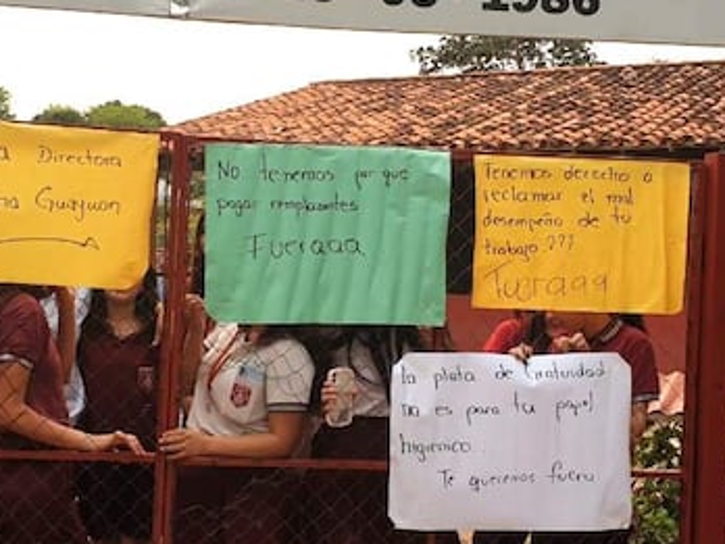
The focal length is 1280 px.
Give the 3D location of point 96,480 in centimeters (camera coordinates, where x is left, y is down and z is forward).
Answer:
(96, 75, 459)

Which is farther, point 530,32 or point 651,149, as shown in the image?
point 651,149

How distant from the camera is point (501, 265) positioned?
163 inches

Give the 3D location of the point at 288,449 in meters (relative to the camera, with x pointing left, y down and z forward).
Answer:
(0.23, 0.55, 4.03)

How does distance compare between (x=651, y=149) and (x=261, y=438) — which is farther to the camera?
(x=651, y=149)

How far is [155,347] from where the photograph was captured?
447 centimetres

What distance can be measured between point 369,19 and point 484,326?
1224cm

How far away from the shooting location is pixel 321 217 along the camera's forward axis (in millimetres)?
4039

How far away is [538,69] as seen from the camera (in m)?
24.1

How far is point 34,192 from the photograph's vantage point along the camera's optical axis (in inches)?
150

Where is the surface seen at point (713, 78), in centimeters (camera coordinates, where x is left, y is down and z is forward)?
(-571, -317, 2121)

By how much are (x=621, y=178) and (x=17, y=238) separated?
1932 millimetres

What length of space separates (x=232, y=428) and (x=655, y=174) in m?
1.60

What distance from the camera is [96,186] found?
12.7 ft

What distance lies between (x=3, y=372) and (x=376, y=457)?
1228 mm

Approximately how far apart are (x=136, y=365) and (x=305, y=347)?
0.68 meters

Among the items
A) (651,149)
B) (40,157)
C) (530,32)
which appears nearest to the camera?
(40,157)

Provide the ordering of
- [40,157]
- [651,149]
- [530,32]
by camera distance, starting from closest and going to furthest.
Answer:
[40,157]
[530,32]
[651,149]

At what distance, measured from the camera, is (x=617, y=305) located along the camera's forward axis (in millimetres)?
4217

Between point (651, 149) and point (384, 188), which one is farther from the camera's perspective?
point (651, 149)

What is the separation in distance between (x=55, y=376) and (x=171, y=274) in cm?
50

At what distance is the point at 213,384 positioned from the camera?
13.6ft

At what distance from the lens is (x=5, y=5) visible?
4.23 m
